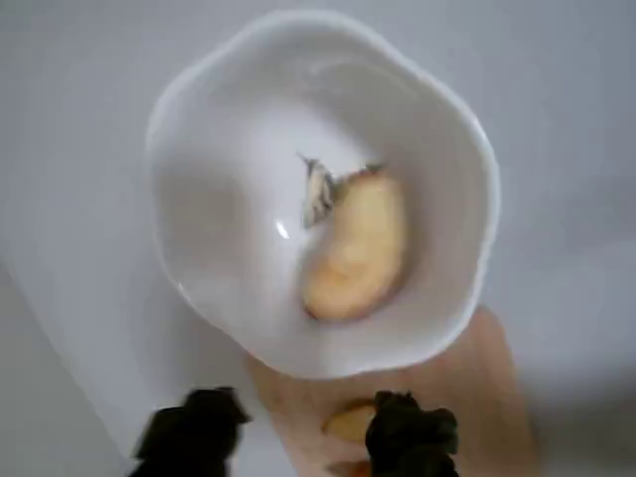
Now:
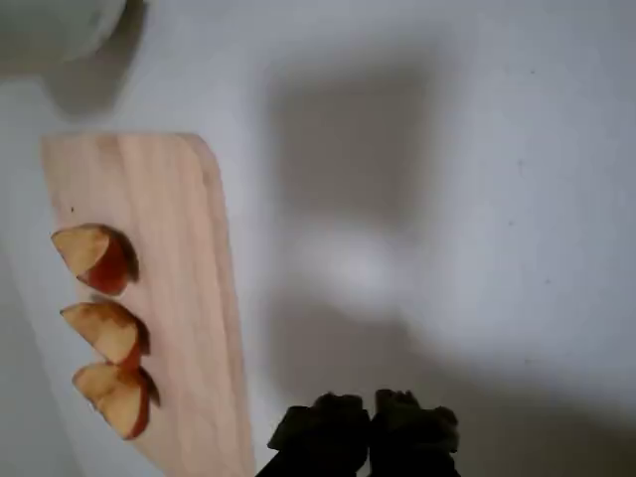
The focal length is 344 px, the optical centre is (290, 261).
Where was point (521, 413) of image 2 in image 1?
out of view
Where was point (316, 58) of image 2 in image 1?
out of view
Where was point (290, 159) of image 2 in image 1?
out of view
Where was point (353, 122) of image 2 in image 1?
out of view
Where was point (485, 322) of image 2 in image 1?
out of view
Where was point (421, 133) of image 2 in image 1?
out of view
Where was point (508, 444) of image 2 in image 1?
out of view
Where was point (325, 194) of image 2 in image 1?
out of view
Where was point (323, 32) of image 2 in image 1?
out of view
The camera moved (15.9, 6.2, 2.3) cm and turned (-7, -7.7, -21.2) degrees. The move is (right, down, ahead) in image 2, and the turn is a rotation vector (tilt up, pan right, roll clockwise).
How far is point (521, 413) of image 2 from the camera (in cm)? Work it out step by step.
Same point in image 1: out of view, so can't triangulate
Depth ~ 7.6 cm
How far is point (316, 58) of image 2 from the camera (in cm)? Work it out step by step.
Same point in image 1: out of view, so can't triangulate
Depth ~ 7.7 cm
